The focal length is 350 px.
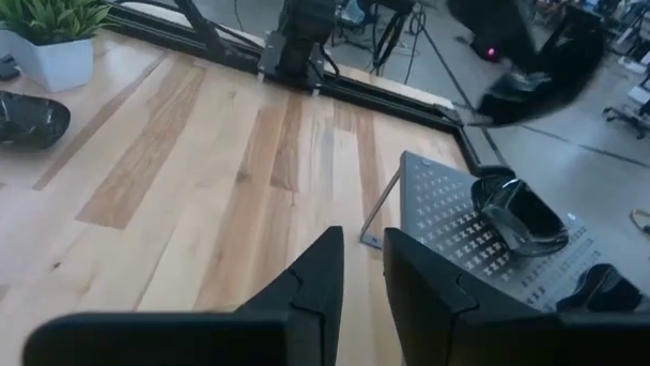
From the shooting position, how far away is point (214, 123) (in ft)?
1.709

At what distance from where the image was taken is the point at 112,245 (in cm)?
33.3

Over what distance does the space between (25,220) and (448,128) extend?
0.707m

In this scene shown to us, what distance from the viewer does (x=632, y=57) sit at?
445.1cm

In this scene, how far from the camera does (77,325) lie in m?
0.036

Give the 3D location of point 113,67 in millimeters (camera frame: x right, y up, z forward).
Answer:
(-330, 180, 546)

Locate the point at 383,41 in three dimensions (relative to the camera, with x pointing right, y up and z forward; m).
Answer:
(0.275, 0.668, 1.625)

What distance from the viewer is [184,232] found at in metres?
0.368

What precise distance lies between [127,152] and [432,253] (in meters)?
0.436

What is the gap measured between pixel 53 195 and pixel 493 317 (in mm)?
422

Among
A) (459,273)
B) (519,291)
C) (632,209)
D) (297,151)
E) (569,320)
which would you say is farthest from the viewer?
(632,209)

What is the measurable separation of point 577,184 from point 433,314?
3565 millimetres

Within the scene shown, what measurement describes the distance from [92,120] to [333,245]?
475 mm

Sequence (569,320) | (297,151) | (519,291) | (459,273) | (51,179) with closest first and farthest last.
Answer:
(569,320), (459,273), (519,291), (51,179), (297,151)

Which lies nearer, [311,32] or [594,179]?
[311,32]

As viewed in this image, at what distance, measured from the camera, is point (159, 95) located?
53.0 cm

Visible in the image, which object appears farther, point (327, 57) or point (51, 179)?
point (327, 57)

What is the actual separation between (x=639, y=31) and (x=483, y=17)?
229.98 inches

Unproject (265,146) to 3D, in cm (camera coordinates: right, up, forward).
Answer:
(-8.8, 5.5, 52.0)

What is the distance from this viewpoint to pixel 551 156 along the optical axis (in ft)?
10.316

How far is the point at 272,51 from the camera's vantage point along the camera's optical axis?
2.257 feet

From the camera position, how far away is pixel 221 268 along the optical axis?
351 millimetres
